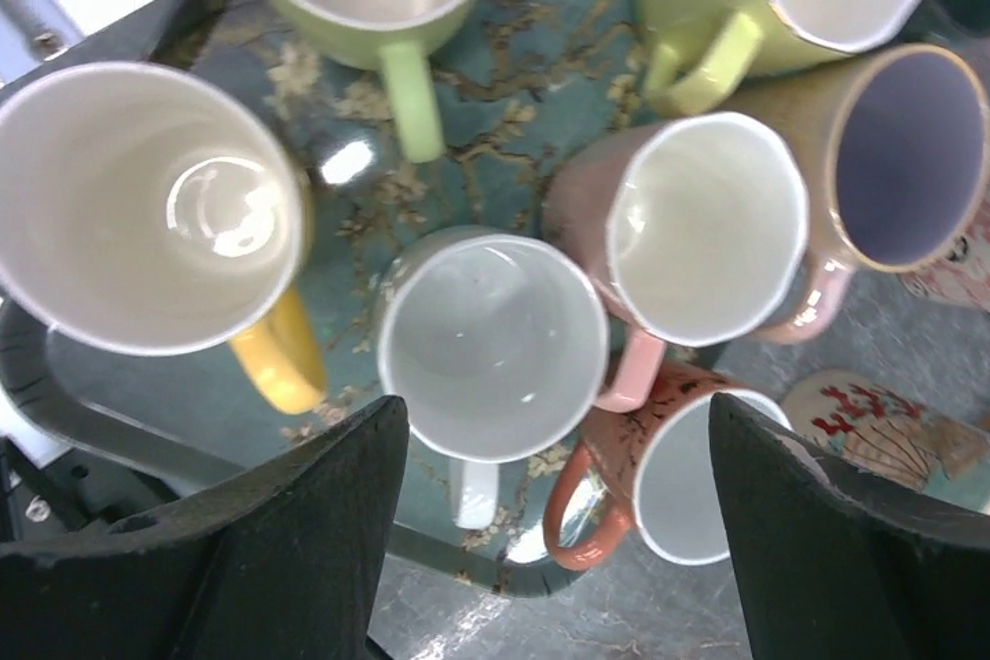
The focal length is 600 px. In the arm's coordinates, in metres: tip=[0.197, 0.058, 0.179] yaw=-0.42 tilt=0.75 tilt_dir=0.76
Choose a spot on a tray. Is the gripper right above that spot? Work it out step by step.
Tray: pixel (535, 72)
Going straight down, the gripper lands at: (452, 311)
Gap right in the image ≈ 0.045 m
Gap up in the image ≈ 0.115 m
Image right, in the arm's axes = (cos(yaw), sin(yaw)) = (cos(-0.42), sin(-0.42)) = (0.913, -0.408)
Image up, in the arm's axes = (-sin(yaw), cos(yaw)) = (0.408, 0.913)
Move = gap right · image right + gap up · image up = 0.045 · (0.913, -0.408) + 0.115 · (0.408, 0.913) = (0.088, 0.087) m
New position = tip + move = (0.197, 0.058) + (0.088, 0.087) = (0.285, 0.145) m
Distance to move = √(0.088² + 0.087²) = 0.124 m
Lined up (within 0.02 m)? 0.124 ≥ 0.02, so no
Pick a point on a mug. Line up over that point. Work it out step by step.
Mug: pixel (143, 212)
Going straight down, the gripper lands at: (452, 311)
Gap right in the image ≈ -0.122 m
Gap up in the image ≈ 0.050 m
Image right, in the arm's axes = (cos(yaw), sin(yaw)) = (cos(-0.42), sin(-0.42)) = (0.913, -0.408)
Image up, in the arm's axes = (-sin(yaw), cos(yaw)) = (0.408, 0.913)
Move = gap right · image right + gap up · image up = -0.122 · (0.913, -0.408) + 0.050 · (0.408, 0.913) = (-0.091, 0.095) m
New position = tip + move = (0.197, 0.058) + (-0.091, 0.095) = (0.106, 0.153) m
Distance to move = √((-0.091)² + 0.095²) = 0.132 m
Already lined up (within 0.02 m)? 0.132 ≥ 0.02, so no
